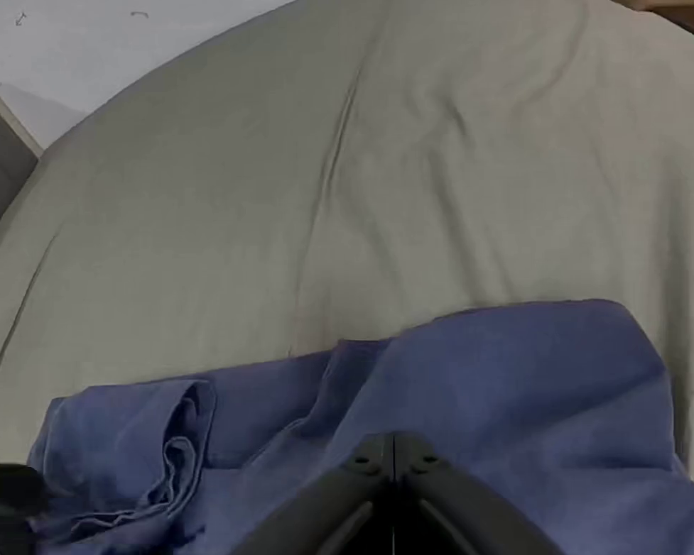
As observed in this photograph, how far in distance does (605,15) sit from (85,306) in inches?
27.86

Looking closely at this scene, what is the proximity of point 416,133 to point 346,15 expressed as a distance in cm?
44.0

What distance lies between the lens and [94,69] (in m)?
0.93

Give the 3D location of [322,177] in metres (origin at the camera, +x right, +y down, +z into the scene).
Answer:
(-0.022, -0.085, 0.340)

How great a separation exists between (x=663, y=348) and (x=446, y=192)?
0.582 feet

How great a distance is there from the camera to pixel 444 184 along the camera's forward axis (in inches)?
11.13

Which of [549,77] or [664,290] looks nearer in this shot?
[664,290]

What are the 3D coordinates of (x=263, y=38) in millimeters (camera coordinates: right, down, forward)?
(-173, -466, 697)

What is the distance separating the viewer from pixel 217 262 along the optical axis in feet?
1.07

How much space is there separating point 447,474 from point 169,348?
0.27 m

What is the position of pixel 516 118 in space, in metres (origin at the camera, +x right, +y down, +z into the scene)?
(0.140, -0.134, 0.301)

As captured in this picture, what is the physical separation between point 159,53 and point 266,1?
32.8cm

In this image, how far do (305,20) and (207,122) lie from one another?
33.7 centimetres

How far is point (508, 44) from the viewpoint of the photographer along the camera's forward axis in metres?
0.38

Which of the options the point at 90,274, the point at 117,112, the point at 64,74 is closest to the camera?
the point at 90,274

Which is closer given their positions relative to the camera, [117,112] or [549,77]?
[549,77]

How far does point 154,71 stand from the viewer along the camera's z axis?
37.09 inches

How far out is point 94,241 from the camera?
1.505ft

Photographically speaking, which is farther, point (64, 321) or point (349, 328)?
point (64, 321)

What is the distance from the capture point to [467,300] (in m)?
0.22

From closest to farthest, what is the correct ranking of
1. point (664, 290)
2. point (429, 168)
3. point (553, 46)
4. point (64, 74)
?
point (664, 290)
point (429, 168)
point (553, 46)
point (64, 74)

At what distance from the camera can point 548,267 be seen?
8.53 inches

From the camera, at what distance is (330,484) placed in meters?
0.08
